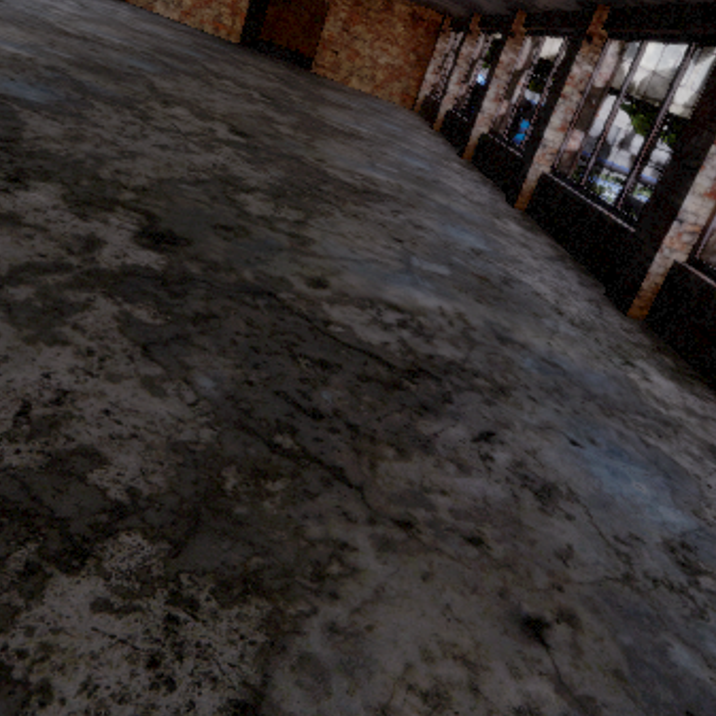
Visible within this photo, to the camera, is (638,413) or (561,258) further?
(561,258)

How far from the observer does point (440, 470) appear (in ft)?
9.69

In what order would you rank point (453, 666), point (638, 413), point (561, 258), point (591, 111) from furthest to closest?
1. point (591, 111)
2. point (561, 258)
3. point (638, 413)
4. point (453, 666)

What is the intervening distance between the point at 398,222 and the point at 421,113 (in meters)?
16.7

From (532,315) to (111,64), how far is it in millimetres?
7402

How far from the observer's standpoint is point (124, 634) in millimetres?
1823

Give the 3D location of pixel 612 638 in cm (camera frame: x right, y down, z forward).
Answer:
(90, 97, 233)

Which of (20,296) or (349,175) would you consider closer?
(20,296)

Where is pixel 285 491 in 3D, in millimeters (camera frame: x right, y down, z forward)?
(-243, 473, 2511)

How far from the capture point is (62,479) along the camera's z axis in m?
2.25

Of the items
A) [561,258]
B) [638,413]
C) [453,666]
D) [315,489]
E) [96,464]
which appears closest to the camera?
[453,666]

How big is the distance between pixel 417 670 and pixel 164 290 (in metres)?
2.44

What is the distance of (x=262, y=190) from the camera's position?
20.6 ft

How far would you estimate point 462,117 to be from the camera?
54.1 ft

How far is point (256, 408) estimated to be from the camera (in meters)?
2.94

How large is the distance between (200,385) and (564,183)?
809cm

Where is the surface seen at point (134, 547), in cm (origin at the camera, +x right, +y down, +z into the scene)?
(-63, 54, 209)

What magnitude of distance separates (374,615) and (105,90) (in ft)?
24.8

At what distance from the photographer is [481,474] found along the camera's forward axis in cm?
302

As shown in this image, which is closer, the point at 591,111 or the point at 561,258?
the point at 561,258

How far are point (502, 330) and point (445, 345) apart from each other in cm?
83

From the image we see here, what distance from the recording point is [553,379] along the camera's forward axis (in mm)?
4367

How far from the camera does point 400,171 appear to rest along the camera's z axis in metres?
10.0
